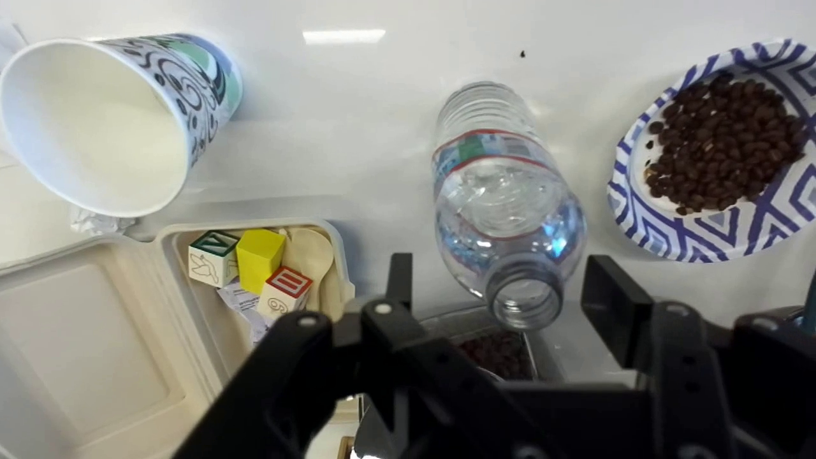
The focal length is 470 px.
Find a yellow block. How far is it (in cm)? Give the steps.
Pixel: (259, 251)
Opposite edges: (237, 255), (279, 266)
Size in the image = √((279 − 237)² + (266 − 255)²) = 43 px
Actual size ≈ 3.2 cm
Depth = focal length × actual size / size in the image = 470 × 3.2 / 43 = 35.0 cm
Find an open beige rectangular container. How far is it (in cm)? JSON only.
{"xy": [83, 332], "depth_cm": 37.9}
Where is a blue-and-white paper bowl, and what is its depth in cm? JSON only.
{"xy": [720, 238], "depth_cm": 32.9}
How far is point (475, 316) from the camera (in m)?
0.386
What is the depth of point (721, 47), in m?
0.291
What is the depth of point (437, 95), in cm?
31.2
